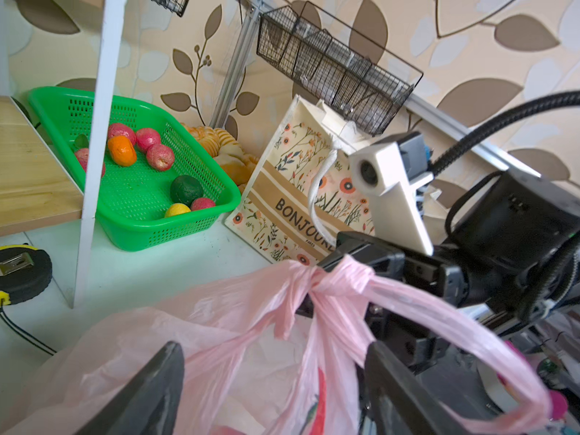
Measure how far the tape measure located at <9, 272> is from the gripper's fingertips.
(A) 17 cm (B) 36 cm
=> B
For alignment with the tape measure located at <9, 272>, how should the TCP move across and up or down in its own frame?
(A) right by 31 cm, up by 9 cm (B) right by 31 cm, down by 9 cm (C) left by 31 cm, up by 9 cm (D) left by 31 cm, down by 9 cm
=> D
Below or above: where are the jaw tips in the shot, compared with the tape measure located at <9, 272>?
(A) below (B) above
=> A
